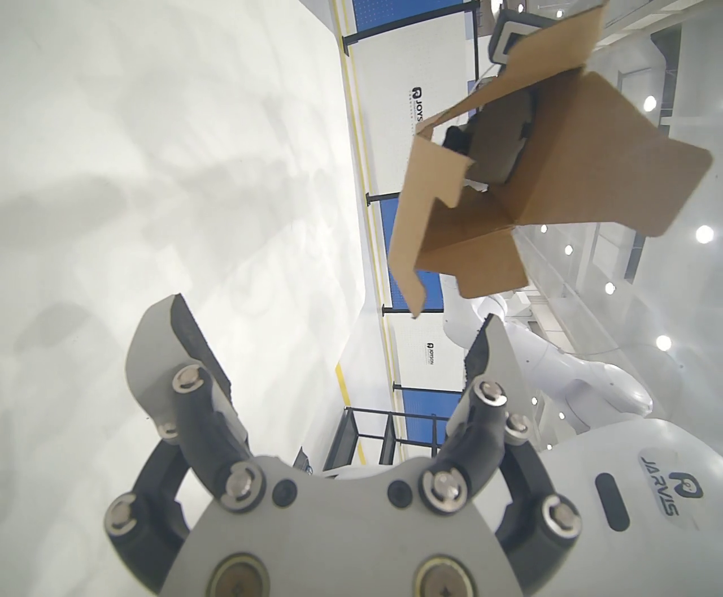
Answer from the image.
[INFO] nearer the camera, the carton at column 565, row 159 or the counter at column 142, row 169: the carton
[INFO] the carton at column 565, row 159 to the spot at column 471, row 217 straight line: 0.05 meters
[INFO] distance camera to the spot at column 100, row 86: 0.15 meters
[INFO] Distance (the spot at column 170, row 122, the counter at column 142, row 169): 0.05 meters
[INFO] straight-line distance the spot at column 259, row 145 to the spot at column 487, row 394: 0.33 meters
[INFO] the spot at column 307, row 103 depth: 0.41 meters
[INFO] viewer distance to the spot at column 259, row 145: 0.30 meters
